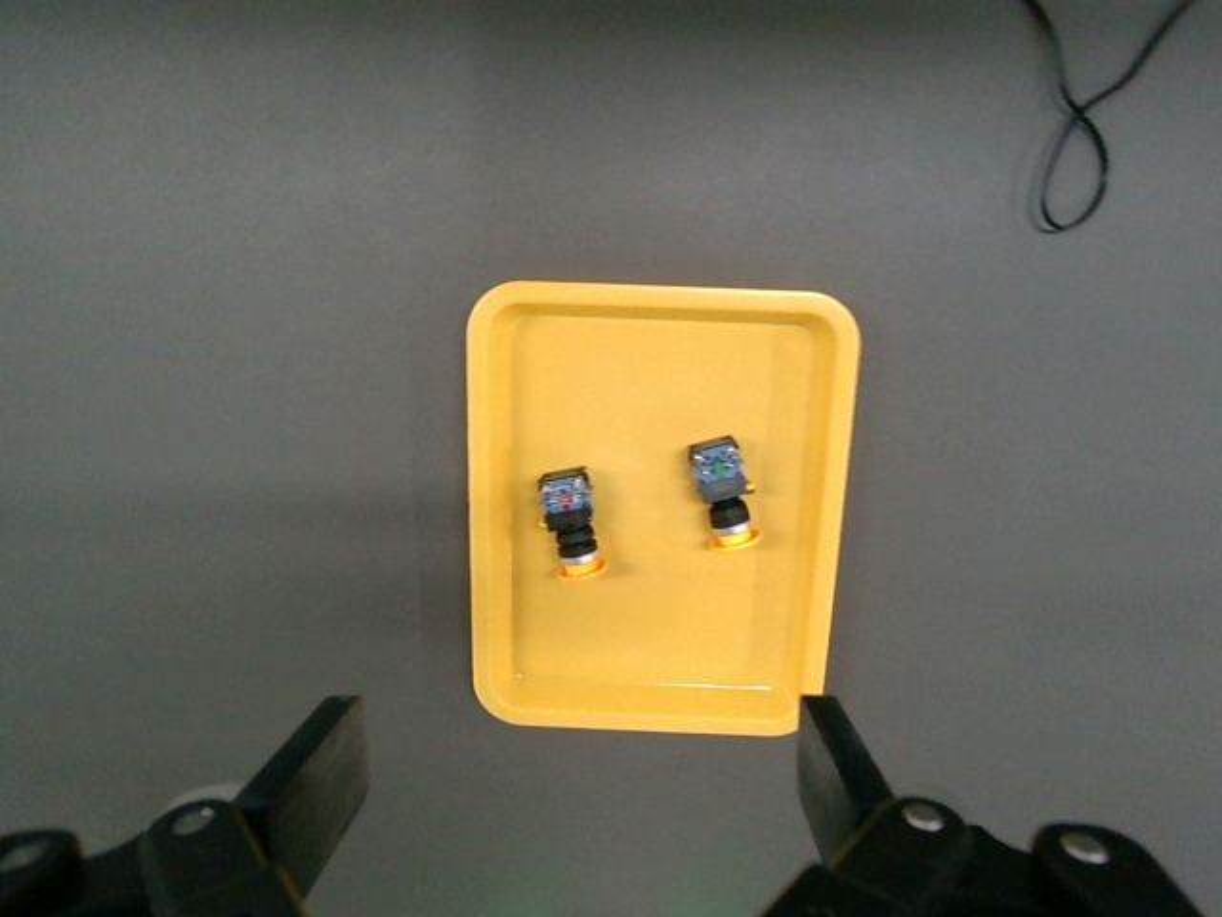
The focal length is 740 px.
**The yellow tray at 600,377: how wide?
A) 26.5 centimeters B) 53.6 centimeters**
A)

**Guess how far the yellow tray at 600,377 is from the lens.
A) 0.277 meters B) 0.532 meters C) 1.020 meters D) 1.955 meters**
B)

